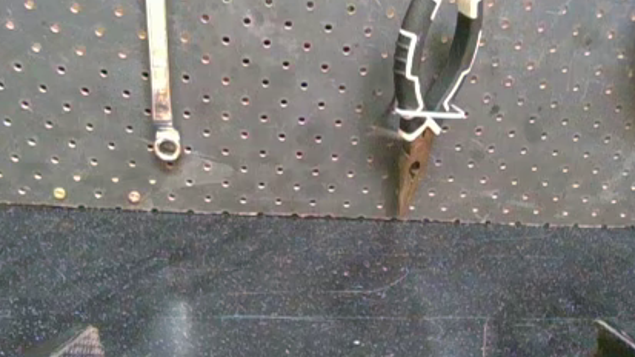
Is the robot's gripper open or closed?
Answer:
The gripper appears to be open, with its two tips far apart at the bottom corners.
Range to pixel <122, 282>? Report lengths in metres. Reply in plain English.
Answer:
Roughly 0.319 metres.
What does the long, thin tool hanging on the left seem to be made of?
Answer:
It seems to be made of metal.
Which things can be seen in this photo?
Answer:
Pliers, a wrench, a pegboard, a dark speckled surface and gripper tips
